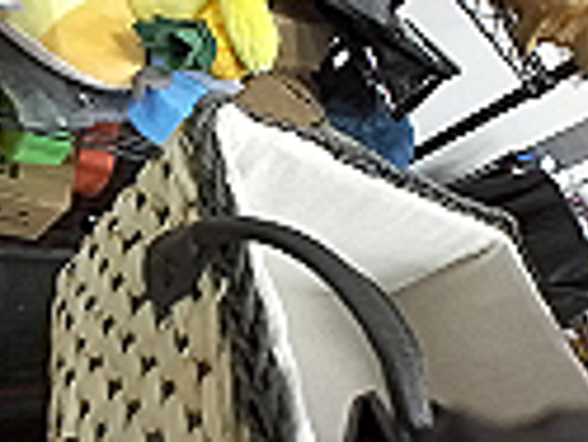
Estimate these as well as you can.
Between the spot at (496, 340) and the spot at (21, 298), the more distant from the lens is the spot at (21, 298).
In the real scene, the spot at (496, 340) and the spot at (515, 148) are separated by 163 centimeters, point to point.
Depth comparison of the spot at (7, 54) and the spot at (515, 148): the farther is the spot at (515, 148).
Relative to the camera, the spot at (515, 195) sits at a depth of 151 centimeters.
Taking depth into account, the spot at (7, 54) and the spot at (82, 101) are 9 centimeters apart.
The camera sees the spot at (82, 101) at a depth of 53 centimeters.
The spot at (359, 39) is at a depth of 64 centimeters.
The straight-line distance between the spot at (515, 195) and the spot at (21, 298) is 154 centimeters.
